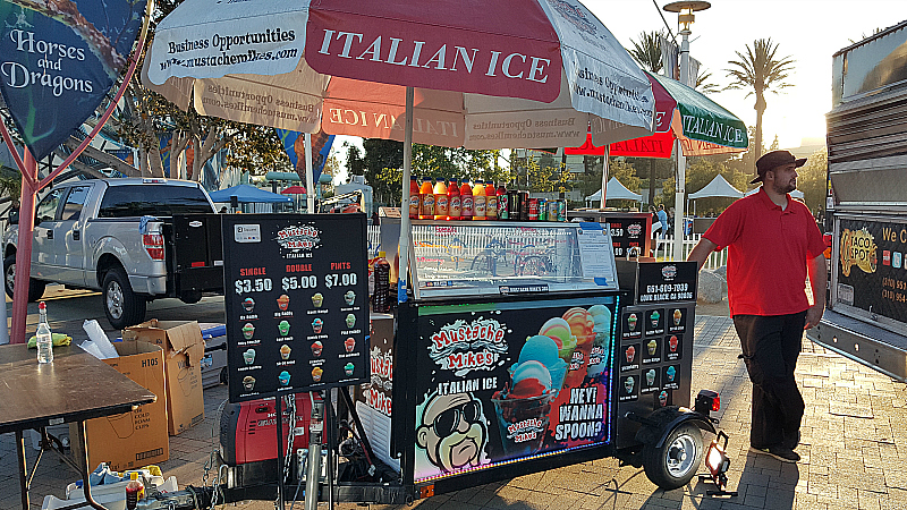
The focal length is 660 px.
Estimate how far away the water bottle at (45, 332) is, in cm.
364.6
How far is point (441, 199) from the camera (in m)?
3.90
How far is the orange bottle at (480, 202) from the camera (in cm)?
394.5
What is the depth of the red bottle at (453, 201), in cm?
392.4
